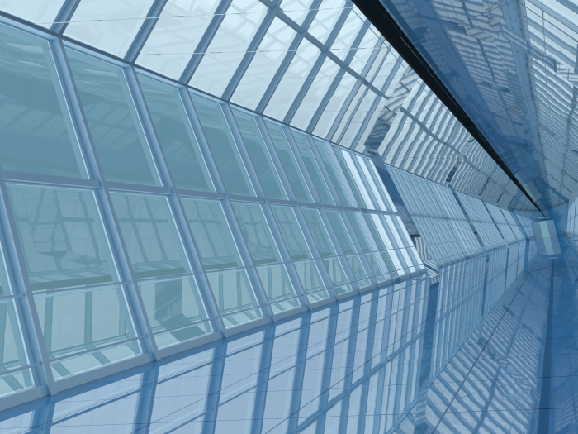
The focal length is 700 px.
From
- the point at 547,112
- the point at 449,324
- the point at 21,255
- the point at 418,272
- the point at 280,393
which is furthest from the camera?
the point at 418,272

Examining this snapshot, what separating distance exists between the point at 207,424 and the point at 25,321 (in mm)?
3131

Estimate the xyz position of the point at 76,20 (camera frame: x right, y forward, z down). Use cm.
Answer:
(-282, 882, -254)

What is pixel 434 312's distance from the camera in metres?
11.1

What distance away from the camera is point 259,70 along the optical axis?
11631 mm

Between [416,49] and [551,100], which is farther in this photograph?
[551,100]

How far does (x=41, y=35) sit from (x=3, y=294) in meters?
38.5

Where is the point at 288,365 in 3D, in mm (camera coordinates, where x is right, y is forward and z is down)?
(-19, 7385, 1375)

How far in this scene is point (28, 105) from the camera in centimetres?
4543

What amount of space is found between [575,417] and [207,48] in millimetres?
7353

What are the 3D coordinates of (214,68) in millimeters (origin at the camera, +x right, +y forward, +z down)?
(-1257, 11627, -2470)

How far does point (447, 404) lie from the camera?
4886 millimetres

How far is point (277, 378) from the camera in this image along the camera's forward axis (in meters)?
6.70

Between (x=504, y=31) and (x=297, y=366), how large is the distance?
19.5ft

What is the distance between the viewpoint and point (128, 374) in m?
8.08

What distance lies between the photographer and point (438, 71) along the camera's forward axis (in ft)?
36.9

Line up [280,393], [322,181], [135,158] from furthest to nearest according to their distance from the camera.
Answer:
[135,158] > [322,181] > [280,393]

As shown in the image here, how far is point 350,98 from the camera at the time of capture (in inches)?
554

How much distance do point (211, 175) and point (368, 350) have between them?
20.7 ft

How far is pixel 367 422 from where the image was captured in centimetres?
466

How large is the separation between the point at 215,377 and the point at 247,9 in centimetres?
391

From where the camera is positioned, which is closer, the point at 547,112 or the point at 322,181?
the point at 547,112

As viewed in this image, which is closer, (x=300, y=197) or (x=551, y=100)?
(x=551, y=100)
